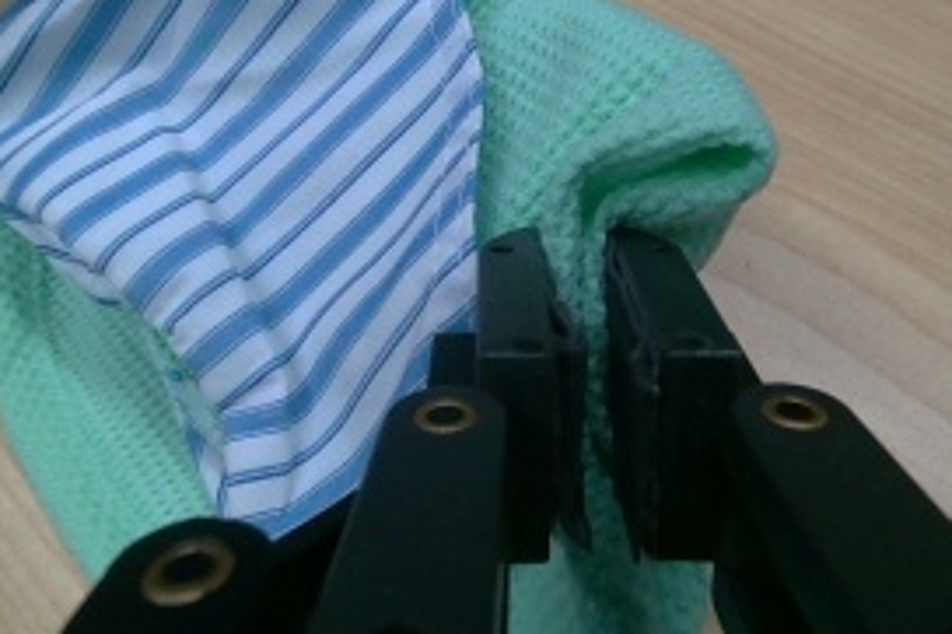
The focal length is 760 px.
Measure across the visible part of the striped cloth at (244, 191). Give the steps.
Real size ≈ 6.6 cm
Edge pixels: (117, 301), (460, 7)
Size in pixels = √((460 - 117)² + (301 - 7)²) = 452 px
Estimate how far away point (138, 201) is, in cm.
11.8
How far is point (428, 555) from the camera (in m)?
0.053
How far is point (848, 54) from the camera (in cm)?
18.5
